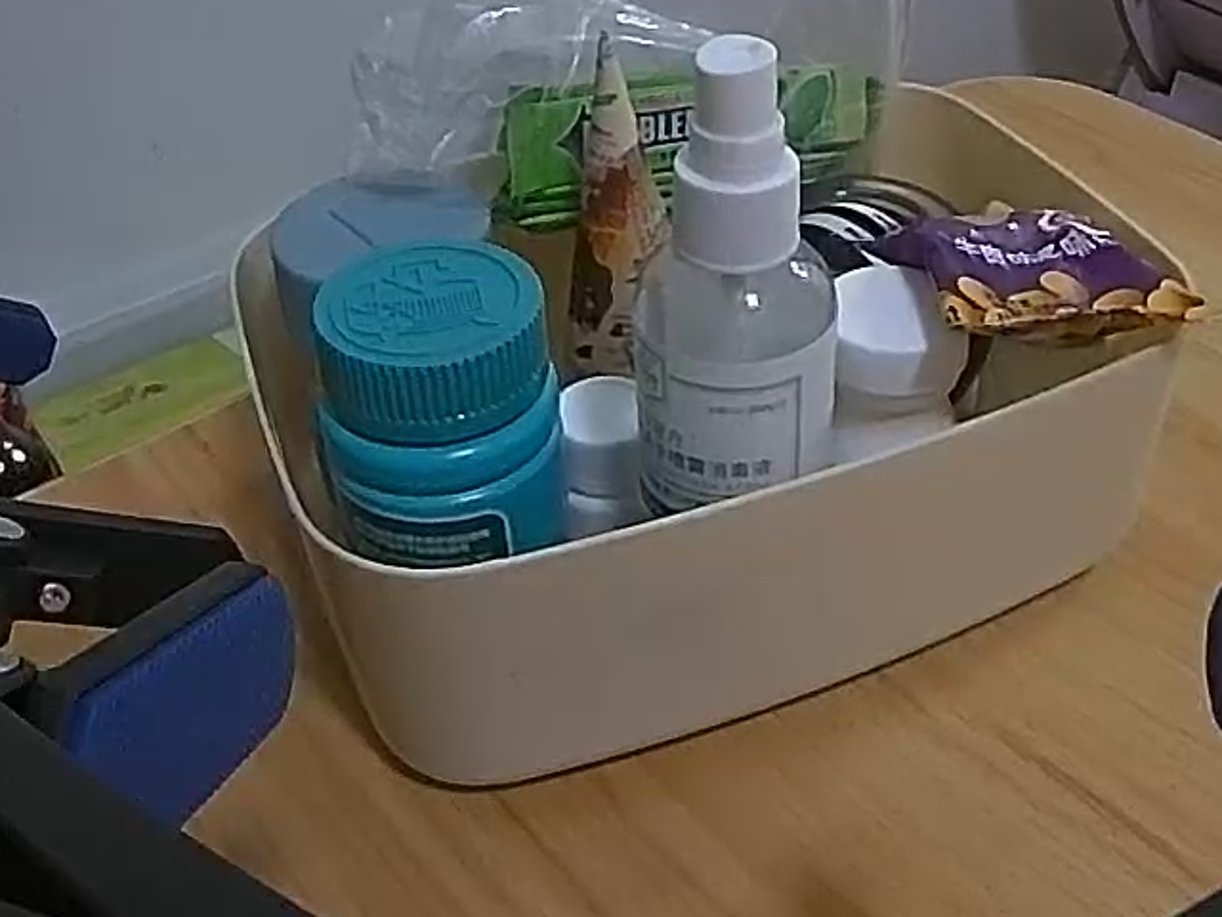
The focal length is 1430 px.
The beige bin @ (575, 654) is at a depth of 10 in.
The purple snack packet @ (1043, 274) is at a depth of 12 in.
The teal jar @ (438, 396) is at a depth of 10 in.
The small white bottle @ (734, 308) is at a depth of 10 in.
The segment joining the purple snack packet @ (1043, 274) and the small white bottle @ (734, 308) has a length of 3 in.
